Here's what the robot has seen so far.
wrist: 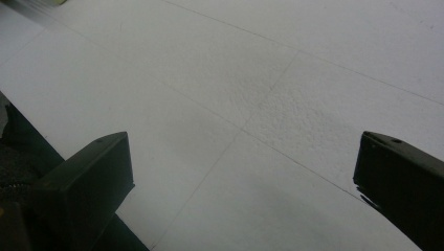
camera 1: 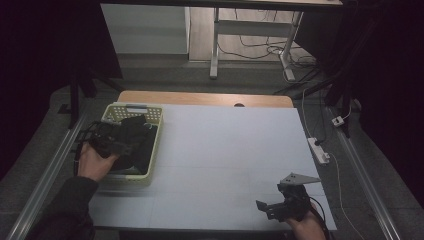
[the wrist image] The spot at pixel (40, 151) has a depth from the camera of 8.4 inches.
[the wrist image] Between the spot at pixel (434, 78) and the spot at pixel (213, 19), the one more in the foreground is the spot at pixel (434, 78).
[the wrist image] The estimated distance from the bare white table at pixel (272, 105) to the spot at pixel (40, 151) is 8.6 inches.
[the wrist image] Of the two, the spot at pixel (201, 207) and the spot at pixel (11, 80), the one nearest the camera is the spot at pixel (201, 207).
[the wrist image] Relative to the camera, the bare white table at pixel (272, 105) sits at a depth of 7.4 inches.
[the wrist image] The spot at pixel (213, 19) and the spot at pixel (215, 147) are 5.8 inches apart.
